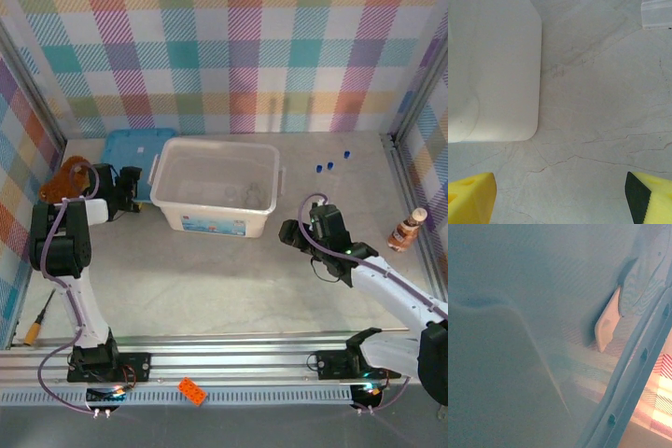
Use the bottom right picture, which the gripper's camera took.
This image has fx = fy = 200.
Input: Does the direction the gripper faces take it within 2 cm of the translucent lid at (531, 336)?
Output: No
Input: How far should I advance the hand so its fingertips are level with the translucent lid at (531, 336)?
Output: Approximately 1.4 cm
